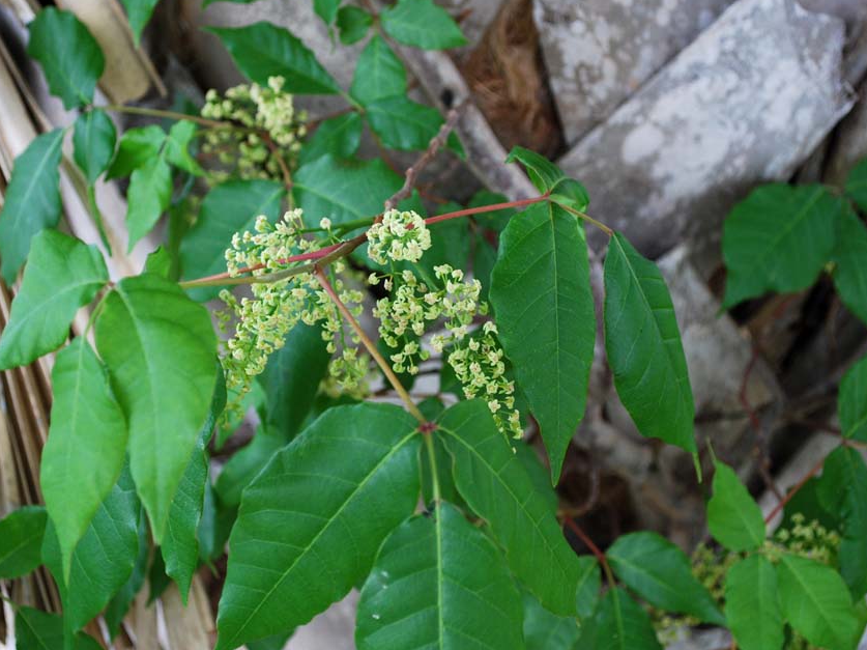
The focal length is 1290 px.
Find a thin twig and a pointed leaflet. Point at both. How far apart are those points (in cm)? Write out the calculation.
Thin twig: at (371, 347), depth ≈ 38.2 cm
Pointed leaflet: at (547, 319), depth ≈ 37.4 cm
Difference across the image ≈ 5.2 cm
Depth difference = 38.2 − 37.4 = 0.8 cm
Distance = √(difference across the image² + depth difference²) = √(5.2² + 0.8²) = 5.3 cm
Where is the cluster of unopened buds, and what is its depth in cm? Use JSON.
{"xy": [444, 309], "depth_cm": 38.3}
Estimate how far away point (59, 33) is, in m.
0.574
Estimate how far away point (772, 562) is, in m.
0.506
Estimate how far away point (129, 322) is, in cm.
32.9
